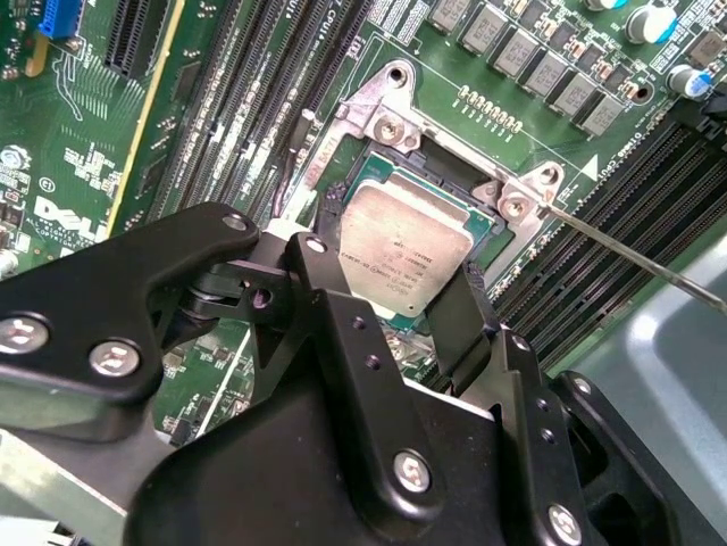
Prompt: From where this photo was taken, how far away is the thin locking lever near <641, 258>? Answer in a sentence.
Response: Seen from the camera, the thin locking lever near <641, 258> lies at a depth of 14.9 centimeters.

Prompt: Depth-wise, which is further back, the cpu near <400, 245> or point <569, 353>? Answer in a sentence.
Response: Between point <569, 353> and the cpu near <400, 245>, the one that lies farther from the camera is point <569, 353>.

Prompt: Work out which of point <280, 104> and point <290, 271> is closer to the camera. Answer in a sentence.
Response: From the camera's viewpoint, the closer of point <280, 104> and point <290, 271> is point <290, 271>.

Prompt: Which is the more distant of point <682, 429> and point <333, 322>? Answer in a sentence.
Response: Of point <682, 429> and point <333, 322>, the more distant from the viewpoint is point <682, 429>.

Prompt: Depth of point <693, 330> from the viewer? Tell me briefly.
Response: The z-distance from the camera to point <693, 330> is 14.8 centimeters.

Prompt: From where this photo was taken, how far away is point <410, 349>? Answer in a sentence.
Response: Seen from the camera, point <410, 349> lies at a depth of 17.3 centimeters.

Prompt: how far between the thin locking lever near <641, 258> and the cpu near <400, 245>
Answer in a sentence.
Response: distance from the thin locking lever near <641, 258> to the cpu near <400, 245> is roughly 8.1 centimeters

